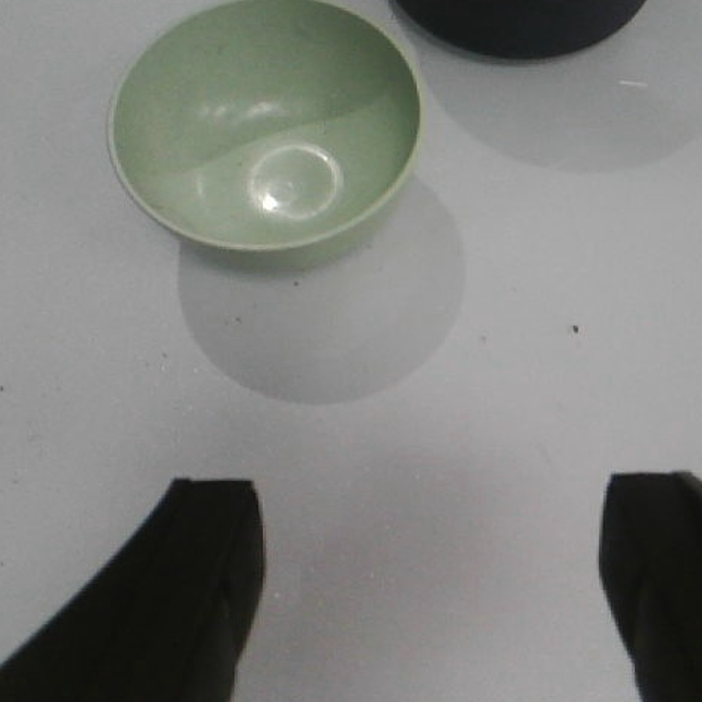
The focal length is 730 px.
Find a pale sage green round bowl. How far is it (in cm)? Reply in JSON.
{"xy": [266, 121], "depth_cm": 38.8}
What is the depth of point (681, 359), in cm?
33.4
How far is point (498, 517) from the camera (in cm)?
30.4
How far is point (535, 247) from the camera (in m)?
0.357
